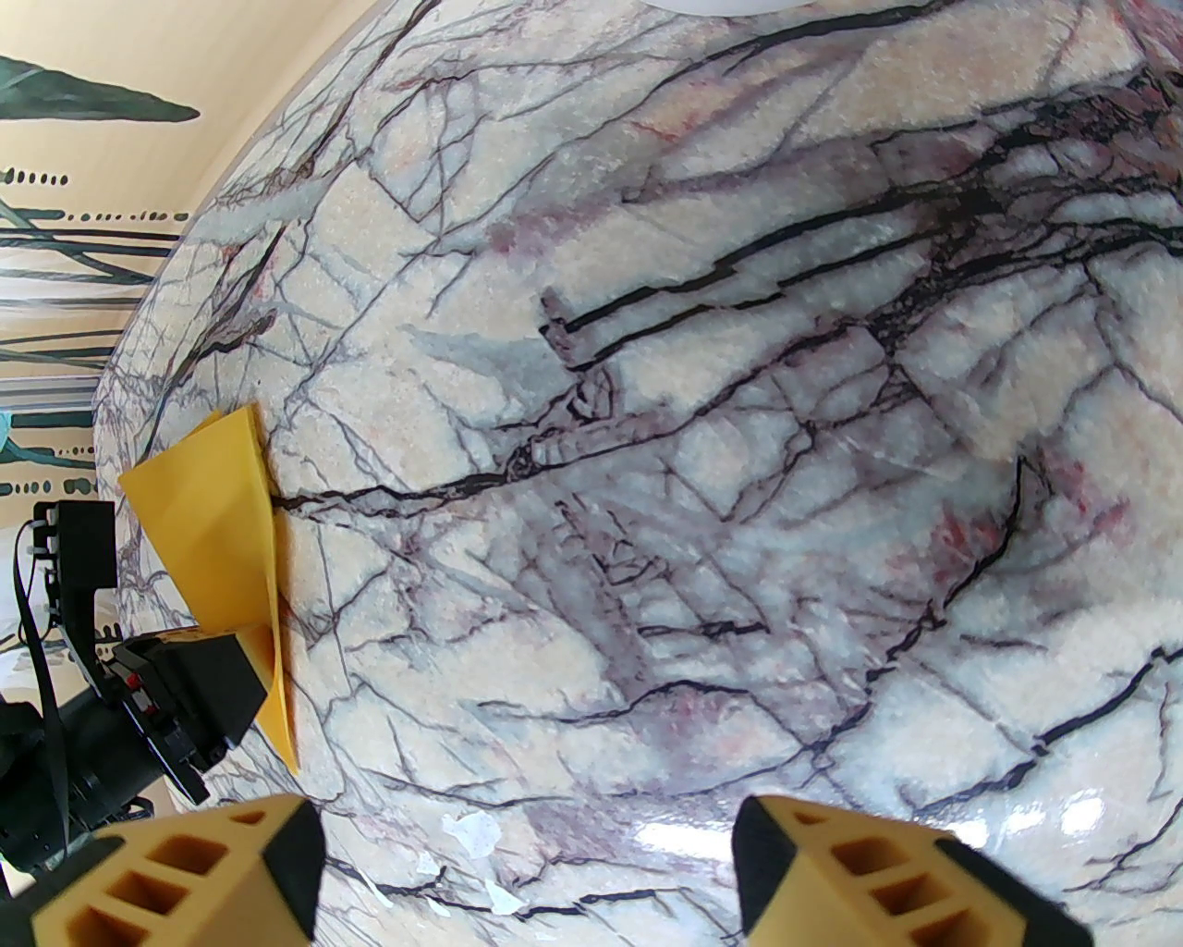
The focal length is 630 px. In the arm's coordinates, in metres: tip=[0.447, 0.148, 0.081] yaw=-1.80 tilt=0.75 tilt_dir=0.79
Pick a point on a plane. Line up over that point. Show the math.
Plane: at (217, 518)
Where the gripper would land: (733, 641)
Offset right in the image: about -0.272 m
Offset up in the image: about 0.005 m
Image right, in the arm's axes = (cos(yaw), sin(yaw)) = (cos(-1.80), sin(-1.80)) = (-0.227, -0.974)
Image up, in the arm's axes = (-sin(yaw), cos(yaw)) = (0.974, -0.227)
Move = offset right * image right + offset up * image up = -0.272 * (-0.227, -0.974) + 0.005 * (0.974, -0.227) = (0.067, 0.264) m
Goal = tip + move = (0.447, 0.148) + (0.067, 0.264) = (0.514, 0.412) m
Length of the move = sqrt(0.067^2 + 0.264^2) = 0.272 m
Lined up to begin with (within 0.02 m)? 0.272 >= 0.02, so no
